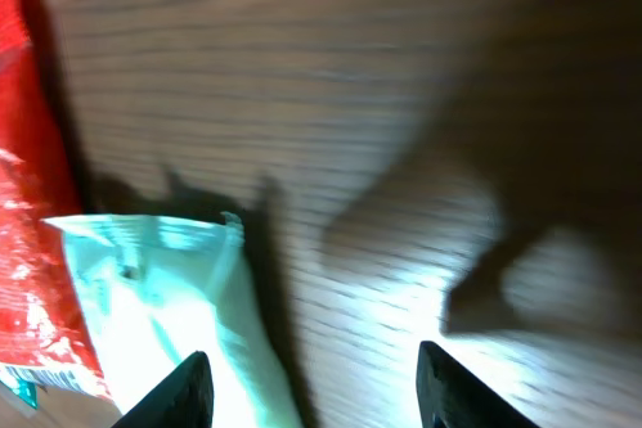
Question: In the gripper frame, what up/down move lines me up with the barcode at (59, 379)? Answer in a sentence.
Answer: In gripper coordinates, the vertical correction needed to align with the barcode at (59, 379) is 52 millimeters down.

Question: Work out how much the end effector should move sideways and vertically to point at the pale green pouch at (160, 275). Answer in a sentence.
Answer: Move the gripper 40 millimeters left and 11 millimeters up.

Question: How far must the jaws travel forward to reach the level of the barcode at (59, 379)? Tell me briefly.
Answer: Still 53 millimeters.

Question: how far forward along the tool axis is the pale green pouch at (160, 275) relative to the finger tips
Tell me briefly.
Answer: 29 millimeters along the approach axis.

